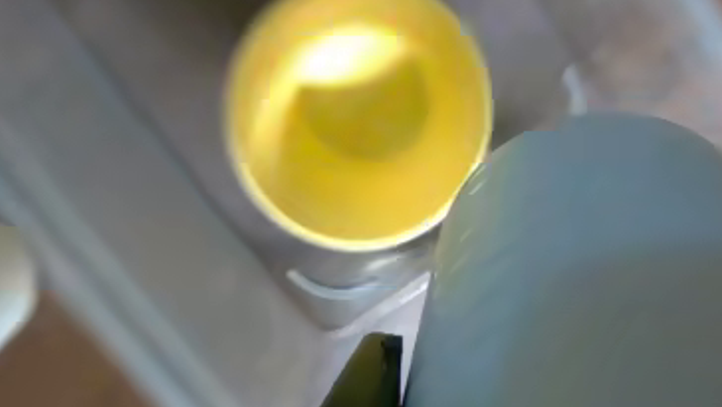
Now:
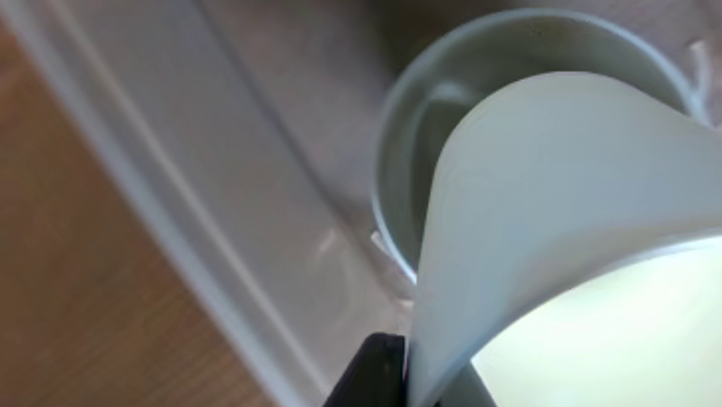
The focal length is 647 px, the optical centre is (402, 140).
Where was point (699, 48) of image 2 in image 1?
[571, 73]
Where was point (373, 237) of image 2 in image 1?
[288, 272]
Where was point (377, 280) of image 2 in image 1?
[303, 316]
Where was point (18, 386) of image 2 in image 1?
out of view
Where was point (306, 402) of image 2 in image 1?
out of view
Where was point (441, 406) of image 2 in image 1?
on the gripper
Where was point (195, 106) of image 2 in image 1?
[115, 169]
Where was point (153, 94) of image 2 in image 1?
[75, 161]
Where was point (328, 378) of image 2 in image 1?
out of view
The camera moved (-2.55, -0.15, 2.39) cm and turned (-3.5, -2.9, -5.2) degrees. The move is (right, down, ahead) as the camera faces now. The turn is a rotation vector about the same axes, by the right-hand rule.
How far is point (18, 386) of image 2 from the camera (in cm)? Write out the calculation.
Same point in image 1: out of view, so can't triangulate
Depth: about 27.8 cm
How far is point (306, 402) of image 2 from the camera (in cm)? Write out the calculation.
Same point in image 1: out of view, so can't triangulate
Depth: about 27.5 cm
